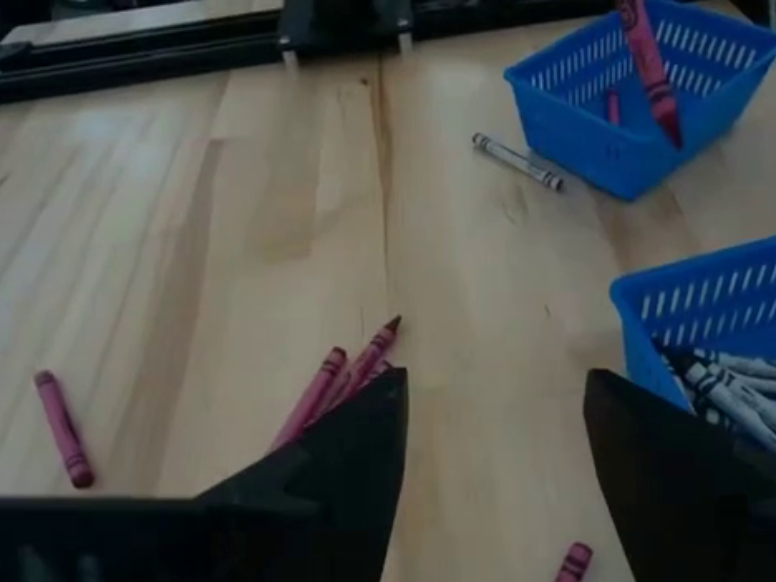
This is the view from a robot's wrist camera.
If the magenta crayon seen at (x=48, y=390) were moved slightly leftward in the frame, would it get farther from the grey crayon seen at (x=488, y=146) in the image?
yes
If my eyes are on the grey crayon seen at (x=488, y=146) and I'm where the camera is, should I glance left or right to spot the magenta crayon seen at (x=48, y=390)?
left
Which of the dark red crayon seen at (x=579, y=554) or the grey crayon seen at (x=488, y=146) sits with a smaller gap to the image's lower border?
the dark red crayon
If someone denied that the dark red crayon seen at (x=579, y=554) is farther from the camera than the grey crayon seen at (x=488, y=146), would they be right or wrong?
right
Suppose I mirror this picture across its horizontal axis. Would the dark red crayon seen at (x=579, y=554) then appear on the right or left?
right
